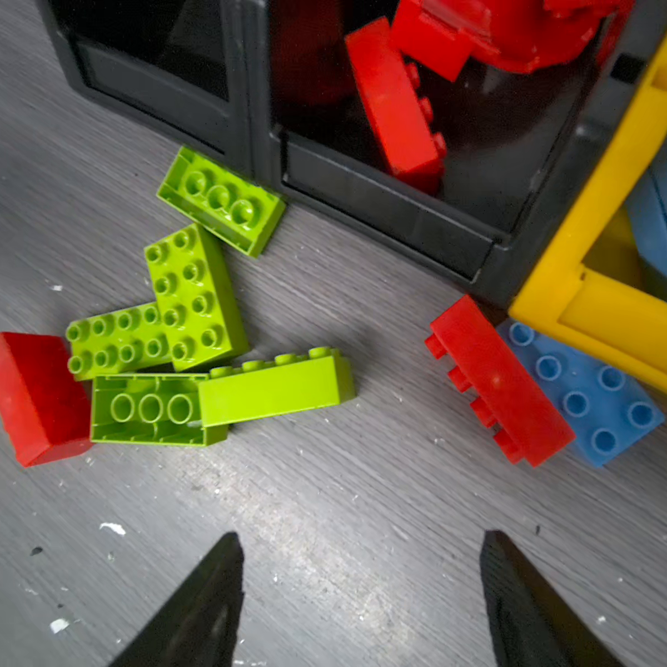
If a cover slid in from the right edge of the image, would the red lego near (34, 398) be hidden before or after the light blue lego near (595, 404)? After.
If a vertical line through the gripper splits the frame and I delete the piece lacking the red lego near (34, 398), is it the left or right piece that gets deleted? Right.
